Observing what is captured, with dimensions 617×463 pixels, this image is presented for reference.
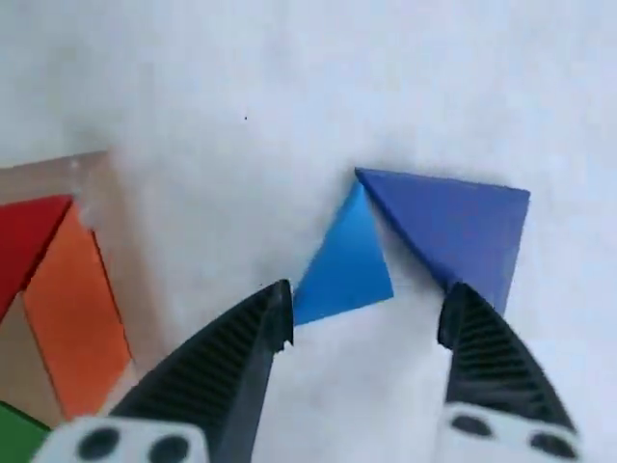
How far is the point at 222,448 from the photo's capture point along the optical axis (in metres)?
0.077

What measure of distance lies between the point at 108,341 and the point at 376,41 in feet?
0.368

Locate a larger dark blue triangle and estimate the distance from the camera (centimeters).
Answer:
[453, 222], 11.7 centimeters

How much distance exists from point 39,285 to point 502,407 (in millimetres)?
120

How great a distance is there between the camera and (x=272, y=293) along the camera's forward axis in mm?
116

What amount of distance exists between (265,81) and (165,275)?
63 millimetres

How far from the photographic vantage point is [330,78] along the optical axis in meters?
0.116

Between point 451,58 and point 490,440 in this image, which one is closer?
point 490,440

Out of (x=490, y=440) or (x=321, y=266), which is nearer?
(x=490, y=440)

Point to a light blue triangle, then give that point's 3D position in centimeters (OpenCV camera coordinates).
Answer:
(341, 259), at (0.6, 0.8, 11.9)

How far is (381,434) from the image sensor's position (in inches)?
5.59

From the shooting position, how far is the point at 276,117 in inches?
4.65

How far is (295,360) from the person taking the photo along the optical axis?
13.6cm

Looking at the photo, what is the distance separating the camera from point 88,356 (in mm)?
127

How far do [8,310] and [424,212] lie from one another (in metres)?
0.120

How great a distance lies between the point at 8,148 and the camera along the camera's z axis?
0.121 m

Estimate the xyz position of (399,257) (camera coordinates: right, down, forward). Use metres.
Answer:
(0.023, 0.007, 0.127)

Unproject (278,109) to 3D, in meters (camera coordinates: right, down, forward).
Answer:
(-0.011, -0.033, 0.118)

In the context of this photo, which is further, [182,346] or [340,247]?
[340,247]
